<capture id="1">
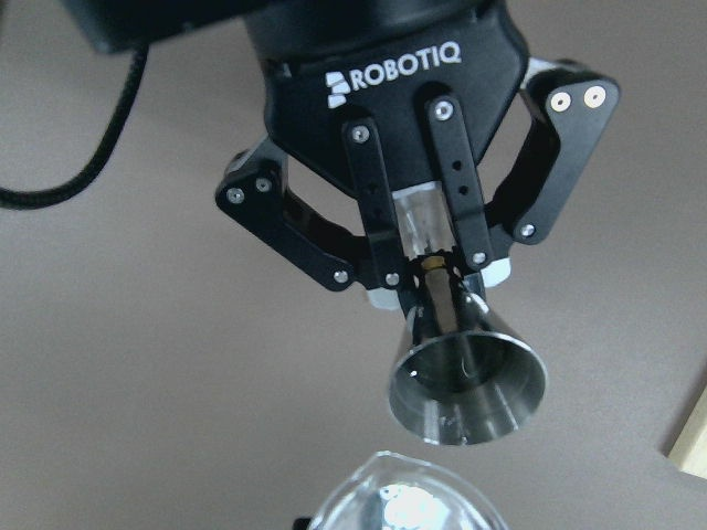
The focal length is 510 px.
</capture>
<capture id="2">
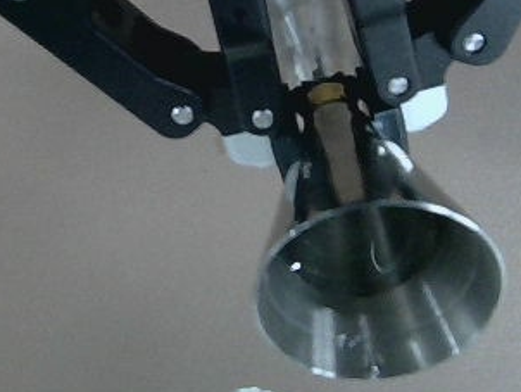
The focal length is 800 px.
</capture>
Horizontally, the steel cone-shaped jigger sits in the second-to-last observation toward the right.
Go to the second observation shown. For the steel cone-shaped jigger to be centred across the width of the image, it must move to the left.
